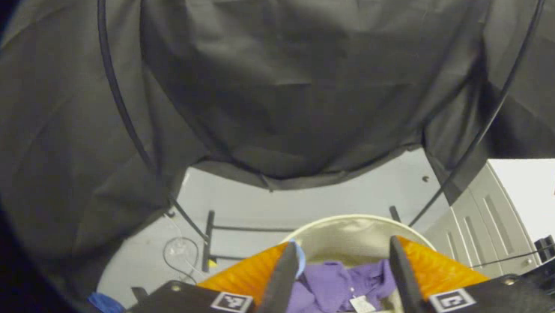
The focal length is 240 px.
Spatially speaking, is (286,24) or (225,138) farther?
(225,138)

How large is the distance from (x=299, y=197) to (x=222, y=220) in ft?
1.250

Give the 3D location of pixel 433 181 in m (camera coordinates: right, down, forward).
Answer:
(0.852, 0.188, 1.124)

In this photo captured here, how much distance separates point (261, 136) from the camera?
1051 mm

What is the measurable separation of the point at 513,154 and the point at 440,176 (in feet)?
1.542

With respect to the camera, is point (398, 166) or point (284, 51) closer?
point (284, 51)

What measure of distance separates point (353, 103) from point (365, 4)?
1.516ft

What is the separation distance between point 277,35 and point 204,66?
310mm

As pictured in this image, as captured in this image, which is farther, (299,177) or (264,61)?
(299,177)

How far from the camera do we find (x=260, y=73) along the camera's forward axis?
0.846m

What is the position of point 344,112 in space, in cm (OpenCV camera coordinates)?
(27.9, -20.5, 95.0)

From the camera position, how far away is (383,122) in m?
1.024

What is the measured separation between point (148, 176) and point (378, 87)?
1097 millimetres

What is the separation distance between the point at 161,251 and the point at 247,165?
65.6cm

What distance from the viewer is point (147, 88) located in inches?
35.99

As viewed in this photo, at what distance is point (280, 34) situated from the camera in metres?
0.757

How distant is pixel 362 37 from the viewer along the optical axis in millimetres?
734

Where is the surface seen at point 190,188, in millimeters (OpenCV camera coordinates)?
(-452, 191, 1168)

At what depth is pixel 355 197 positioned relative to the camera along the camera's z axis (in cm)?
109.2

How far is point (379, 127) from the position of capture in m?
1.040

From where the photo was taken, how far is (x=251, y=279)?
0.099 metres
